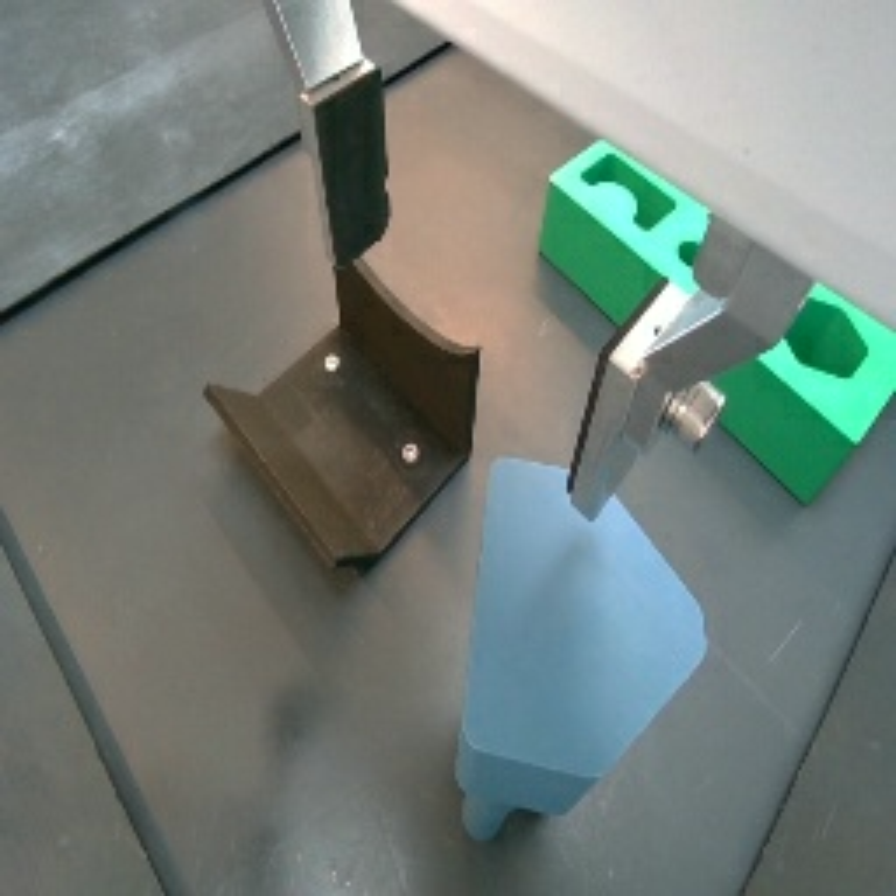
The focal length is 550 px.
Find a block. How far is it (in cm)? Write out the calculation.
Position in the image: (582, 631)
Edge pixels: (470, 646), (692, 671)
Apparent span = √((692 - 470)² + (671 - 646)²) = 223 px
Physical span ≈ 5.5 cm
Distance from the camera = focal length × physical span / apparent span = 550 × 5.5 / 223 = 13.6 cm
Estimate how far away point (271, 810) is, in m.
0.253
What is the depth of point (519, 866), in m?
0.245
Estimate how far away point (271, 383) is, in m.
0.358
